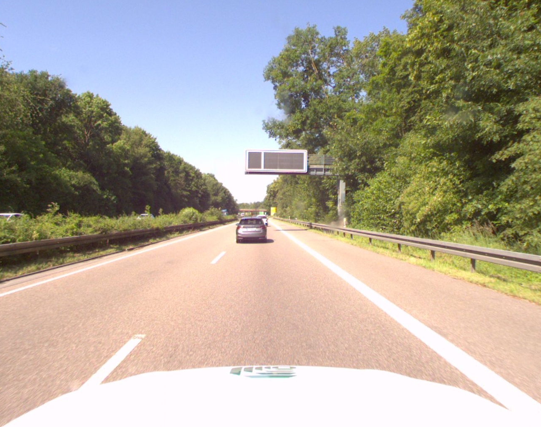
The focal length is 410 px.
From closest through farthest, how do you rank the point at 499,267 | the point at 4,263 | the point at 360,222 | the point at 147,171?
1. the point at 499,267
2. the point at 4,263
3. the point at 360,222
4. the point at 147,171

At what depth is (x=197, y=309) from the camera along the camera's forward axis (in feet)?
21.4

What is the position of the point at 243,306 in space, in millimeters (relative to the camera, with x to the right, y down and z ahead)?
(-458, 1535, 6776)

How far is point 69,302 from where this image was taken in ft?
23.5

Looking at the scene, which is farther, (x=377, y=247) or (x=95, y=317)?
(x=377, y=247)

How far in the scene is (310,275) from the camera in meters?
10.0

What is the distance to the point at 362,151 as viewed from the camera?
28.7m

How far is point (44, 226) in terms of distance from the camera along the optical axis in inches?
613

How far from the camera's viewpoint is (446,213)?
16021 mm

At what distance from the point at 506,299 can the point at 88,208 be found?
54091mm

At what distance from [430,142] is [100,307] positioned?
1387cm

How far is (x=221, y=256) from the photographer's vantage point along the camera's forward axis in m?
14.9

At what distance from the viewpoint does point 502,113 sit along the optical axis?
1263cm

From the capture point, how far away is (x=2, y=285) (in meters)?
8.96

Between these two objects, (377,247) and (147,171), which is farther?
(147,171)

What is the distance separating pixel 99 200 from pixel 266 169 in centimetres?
3263

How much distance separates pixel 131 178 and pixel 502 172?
70.6 meters

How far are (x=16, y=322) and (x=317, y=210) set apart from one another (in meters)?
47.2

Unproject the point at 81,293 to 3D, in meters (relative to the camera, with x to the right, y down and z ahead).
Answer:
(-3.72, 1.56, 7.86)

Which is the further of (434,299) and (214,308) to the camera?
(434,299)

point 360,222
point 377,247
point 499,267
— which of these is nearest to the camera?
point 499,267

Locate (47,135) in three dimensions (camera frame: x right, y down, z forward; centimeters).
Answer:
(-2964, -1014, 5293)

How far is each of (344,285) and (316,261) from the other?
4476 mm
